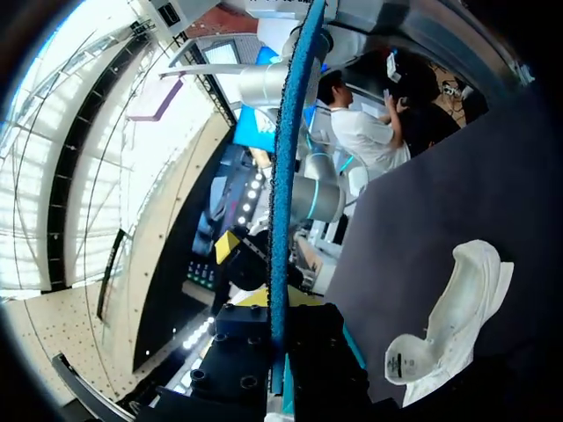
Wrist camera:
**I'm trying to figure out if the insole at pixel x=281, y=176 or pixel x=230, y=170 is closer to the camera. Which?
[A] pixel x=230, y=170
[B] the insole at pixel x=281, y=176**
[B] the insole at pixel x=281, y=176

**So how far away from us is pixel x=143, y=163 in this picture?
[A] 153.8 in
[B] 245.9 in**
[A] 153.8 in

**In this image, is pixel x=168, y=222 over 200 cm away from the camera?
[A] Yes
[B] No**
[A] Yes

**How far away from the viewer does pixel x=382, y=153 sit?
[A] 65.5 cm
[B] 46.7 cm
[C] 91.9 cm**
[C] 91.9 cm

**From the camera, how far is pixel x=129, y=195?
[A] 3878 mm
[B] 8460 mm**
[A] 3878 mm

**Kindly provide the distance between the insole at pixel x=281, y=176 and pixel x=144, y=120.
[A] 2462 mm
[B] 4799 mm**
[A] 2462 mm

